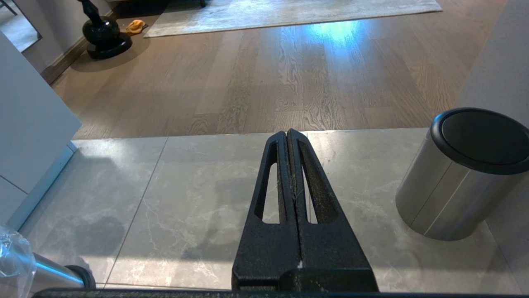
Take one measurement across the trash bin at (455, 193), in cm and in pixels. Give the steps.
True size ~ 35.2 cm
Edges: (433, 238), (497, 113)
Size in pixels = sqrt((497 - 433)**2 + (238 - 113)**2) = 140 px
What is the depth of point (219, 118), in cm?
116.7
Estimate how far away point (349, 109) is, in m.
1.113
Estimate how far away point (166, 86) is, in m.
1.387
